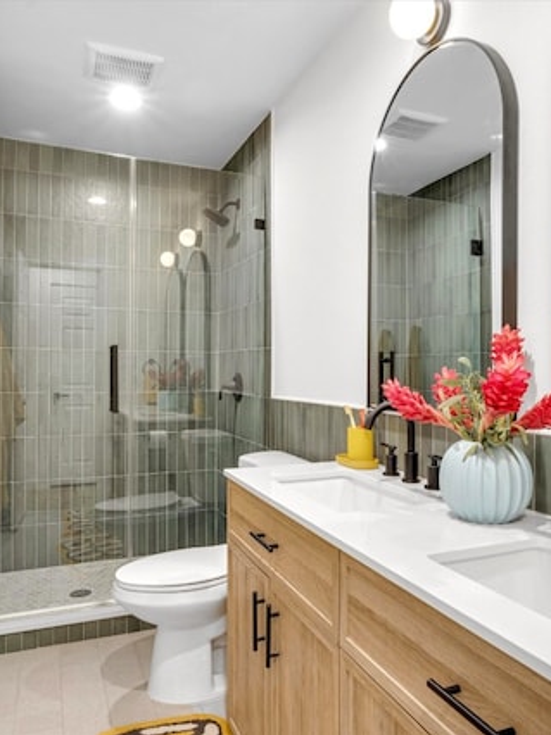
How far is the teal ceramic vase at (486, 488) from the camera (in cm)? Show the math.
Edges: (439, 482), (533, 482)
Actual size ≈ 20.2 cm
Apparent size = 533 - 439 = 94 px
Focal length ≈ 570 px
Depth = focal length * actual size / apparent size = 570 * 20.2 / 94 = 122.5 cm
